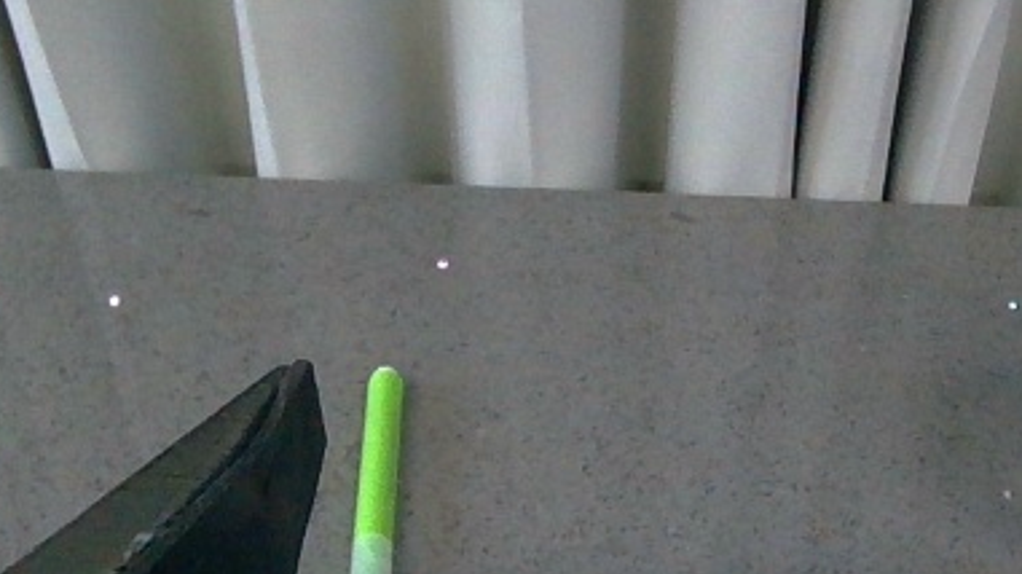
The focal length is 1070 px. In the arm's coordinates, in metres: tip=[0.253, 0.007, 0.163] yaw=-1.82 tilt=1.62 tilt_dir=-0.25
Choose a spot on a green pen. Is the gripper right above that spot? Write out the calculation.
Green pen: pixel (374, 476)
Where the gripper would land: below the image
Gap right in the image ~ -0.112 m
Gap up in the image ~ 0.257 m
Image right, in the arm's axes = (cos(yaw), sin(yaw)) = (cos(-1.82), sin(-1.82)) = (-0.247, -0.969)
Image up, in the arm's axes = (-sin(yaw), cos(yaw)) = (0.969, -0.247)
Move = gap right * image right + gap up * image up = -0.112 * (-0.247, -0.969) + 0.257 * (0.969, -0.247) = (0.277, 0.045) m
New position = tip + move = (0.253, 0.007) + (0.277, 0.045) = (0.530, 0.052) m
Length of the move = sqrt(0.277**2 + 0.045**2) = 0.281 m
Lined up (within 0.02 m)? 0.281 >= 0.02, so no
